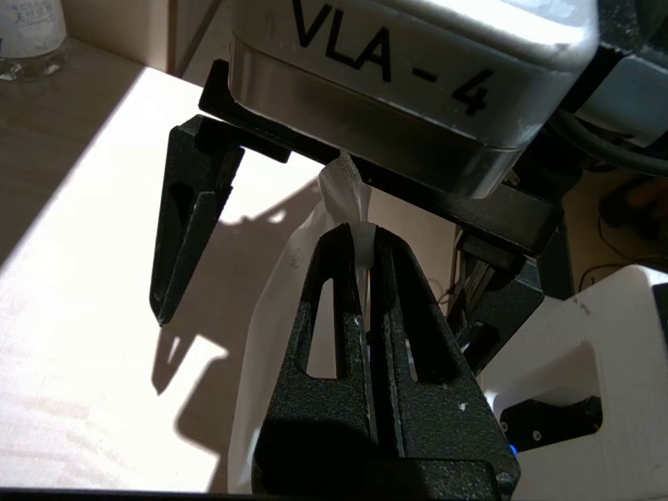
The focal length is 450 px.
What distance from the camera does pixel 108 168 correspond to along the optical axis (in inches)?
11.66

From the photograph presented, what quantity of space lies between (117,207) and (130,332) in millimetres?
84

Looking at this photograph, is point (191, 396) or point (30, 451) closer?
point (30, 451)

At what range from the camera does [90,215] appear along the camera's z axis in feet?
0.905

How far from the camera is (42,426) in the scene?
0.698 feet

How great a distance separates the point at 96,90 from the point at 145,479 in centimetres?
26.3

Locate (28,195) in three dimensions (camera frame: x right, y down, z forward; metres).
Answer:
(-0.185, -0.033, 0.268)

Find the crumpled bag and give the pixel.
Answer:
(279,292)

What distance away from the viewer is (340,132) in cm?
8.5

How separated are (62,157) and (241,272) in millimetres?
137

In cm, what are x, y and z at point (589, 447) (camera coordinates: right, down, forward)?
(15.8, 12.2, 28.1)

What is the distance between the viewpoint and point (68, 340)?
23.7 cm

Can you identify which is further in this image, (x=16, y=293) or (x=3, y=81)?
(x=3, y=81)

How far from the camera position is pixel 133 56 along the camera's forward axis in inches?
13.54

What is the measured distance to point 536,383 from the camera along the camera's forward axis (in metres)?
0.376

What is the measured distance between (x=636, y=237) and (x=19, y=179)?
1797 millimetres

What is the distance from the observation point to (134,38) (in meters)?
0.333

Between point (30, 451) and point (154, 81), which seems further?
point (154, 81)
